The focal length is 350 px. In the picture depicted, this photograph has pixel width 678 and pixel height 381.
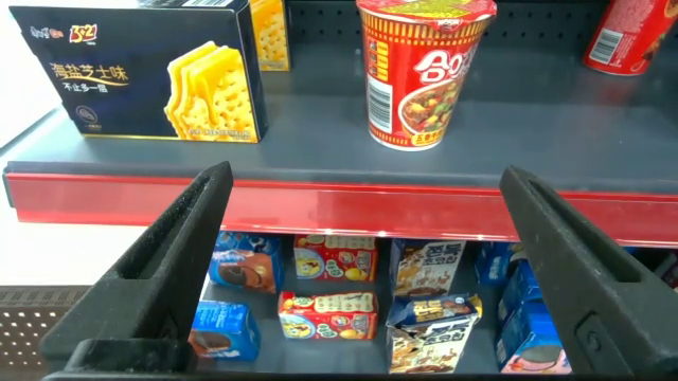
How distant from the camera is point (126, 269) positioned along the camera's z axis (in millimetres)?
80

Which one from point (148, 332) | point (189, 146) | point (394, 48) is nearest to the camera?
point (148, 332)

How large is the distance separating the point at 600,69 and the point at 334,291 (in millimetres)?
468

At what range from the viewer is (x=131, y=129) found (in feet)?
0.862

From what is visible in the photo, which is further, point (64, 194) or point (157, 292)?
point (64, 194)

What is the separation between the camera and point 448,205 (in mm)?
230

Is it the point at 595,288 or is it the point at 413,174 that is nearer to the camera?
the point at 595,288

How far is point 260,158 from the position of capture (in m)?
0.247

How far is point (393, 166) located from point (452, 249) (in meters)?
0.309

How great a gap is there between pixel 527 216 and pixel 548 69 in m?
0.350

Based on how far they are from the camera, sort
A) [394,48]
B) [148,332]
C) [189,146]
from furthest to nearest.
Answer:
[189,146] > [394,48] > [148,332]

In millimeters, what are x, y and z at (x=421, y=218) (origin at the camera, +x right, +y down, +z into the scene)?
(57, 18, 234)

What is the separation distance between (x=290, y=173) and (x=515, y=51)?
13.83 inches

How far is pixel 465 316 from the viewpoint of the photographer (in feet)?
1.346

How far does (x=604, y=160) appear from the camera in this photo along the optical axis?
0.812ft

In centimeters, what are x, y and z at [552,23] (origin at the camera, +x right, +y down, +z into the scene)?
(26.3, -20.7, 41.7)

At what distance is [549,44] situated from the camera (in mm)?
428

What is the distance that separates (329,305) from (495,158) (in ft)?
1.060

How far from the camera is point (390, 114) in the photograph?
0.237 meters

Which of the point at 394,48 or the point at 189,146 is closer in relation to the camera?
the point at 394,48

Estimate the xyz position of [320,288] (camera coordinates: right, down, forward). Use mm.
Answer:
(-29, 162, 582)

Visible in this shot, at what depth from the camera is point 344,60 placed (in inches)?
15.40

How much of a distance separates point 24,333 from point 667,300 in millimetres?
333
